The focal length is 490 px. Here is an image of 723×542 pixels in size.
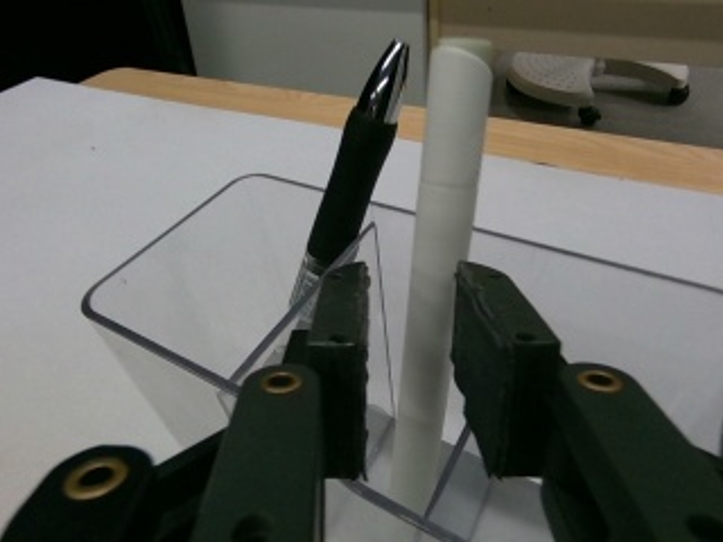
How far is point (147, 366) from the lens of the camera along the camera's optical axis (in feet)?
0.341

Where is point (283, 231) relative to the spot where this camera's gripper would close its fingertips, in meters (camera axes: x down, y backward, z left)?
(-0.018, -0.038, 0.034)

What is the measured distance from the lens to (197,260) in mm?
134

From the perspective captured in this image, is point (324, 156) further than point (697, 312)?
Yes

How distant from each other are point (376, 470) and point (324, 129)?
10.95 inches

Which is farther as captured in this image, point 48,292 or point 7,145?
point 7,145

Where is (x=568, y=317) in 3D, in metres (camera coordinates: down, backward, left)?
(0.011, -0.112, -0.048)

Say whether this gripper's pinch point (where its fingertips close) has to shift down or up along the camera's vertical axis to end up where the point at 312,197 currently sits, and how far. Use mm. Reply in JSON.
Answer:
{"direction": "up", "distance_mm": 27}

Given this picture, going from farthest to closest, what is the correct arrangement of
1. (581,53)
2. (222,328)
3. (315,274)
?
(581,53), (222,328), (315,274)

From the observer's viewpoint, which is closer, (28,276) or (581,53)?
(28,276)

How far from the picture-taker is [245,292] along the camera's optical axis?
0.151 meters

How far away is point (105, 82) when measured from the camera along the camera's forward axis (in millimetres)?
583

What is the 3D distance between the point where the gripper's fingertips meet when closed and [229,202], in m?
0.061

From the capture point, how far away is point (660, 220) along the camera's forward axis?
0.263m

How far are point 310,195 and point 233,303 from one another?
4.1 centimetres

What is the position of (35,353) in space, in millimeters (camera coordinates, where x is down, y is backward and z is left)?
(40, -241, 159)

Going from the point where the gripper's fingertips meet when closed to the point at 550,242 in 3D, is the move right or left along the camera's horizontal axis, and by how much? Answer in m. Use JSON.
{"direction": "right", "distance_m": 0.089}

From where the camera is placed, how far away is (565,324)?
4.47 inches

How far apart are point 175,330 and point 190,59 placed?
1600 millimetres

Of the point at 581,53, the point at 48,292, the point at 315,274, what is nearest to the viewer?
the point at 315,274

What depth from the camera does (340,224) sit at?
12.1 cm

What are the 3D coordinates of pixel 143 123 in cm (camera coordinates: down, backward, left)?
(-13.0, -43.3, 19.1)

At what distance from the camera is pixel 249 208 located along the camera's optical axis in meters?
0.145

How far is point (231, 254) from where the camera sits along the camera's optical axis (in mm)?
143

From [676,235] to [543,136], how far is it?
162 mm

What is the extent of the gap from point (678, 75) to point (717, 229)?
1632 mm

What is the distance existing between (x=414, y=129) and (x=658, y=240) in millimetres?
224
